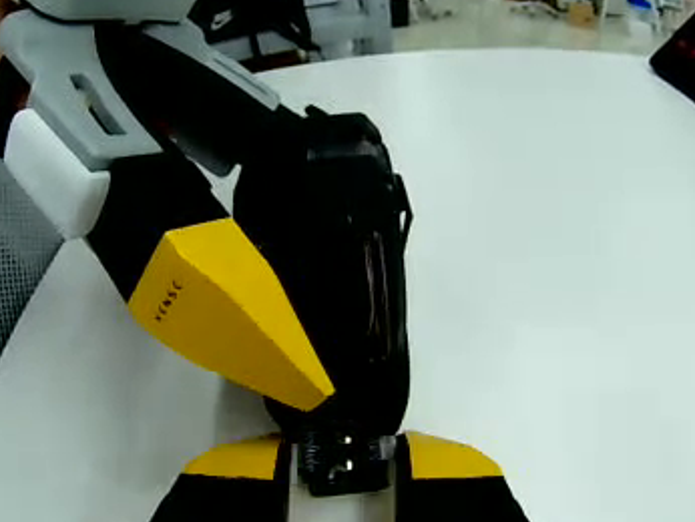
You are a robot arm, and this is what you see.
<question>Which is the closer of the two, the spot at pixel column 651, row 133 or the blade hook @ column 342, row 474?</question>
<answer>blade hook @ column 342, row 474</answer>
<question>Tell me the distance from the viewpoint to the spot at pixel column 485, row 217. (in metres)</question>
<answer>0.217</answer>
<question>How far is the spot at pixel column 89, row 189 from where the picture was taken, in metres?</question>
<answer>0.078</answer>
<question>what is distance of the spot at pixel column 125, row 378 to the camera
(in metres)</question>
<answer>0.160</answer>
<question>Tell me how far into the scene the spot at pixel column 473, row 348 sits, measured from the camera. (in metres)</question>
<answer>0.160</answer>
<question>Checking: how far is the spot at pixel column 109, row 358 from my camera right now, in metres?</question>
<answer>0.168</answer>
